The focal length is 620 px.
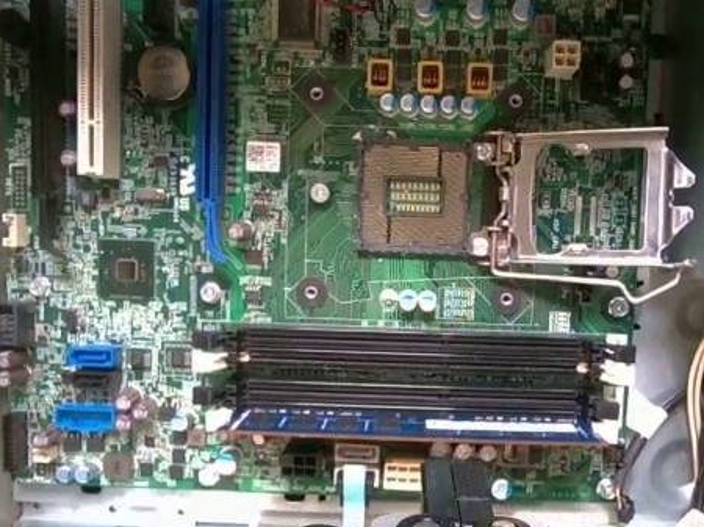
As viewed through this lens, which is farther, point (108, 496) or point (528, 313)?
point (108, 496)

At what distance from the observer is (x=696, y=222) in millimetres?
200

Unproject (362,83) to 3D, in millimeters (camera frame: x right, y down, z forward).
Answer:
(4, -68, 237)

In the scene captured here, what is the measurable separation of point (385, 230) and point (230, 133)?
0.227ft

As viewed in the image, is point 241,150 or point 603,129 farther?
point 241,150

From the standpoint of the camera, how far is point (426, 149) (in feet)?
0.770

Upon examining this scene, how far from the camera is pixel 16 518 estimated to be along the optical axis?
26.3 centimetres

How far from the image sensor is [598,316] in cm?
23.2

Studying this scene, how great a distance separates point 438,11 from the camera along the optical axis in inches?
9.21

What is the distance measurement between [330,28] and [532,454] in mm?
180

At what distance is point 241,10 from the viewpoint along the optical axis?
239 mm

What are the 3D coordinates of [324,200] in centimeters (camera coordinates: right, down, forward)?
(-1.0, -2.4, 23.8)

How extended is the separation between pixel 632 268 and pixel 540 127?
2.53 inches

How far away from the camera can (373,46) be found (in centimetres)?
23.6

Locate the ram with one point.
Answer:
(416, 424)

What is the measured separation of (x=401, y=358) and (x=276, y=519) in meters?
0.090

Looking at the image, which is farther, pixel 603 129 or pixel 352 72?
pixel 352 72

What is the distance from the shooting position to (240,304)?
24.3 cm
